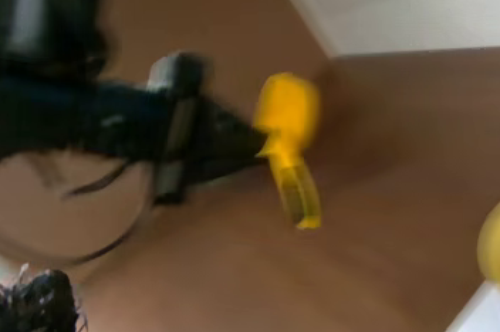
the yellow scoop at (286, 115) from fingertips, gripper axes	1.2 cm to the left / 6.1 cm down / 24.3 cm forward
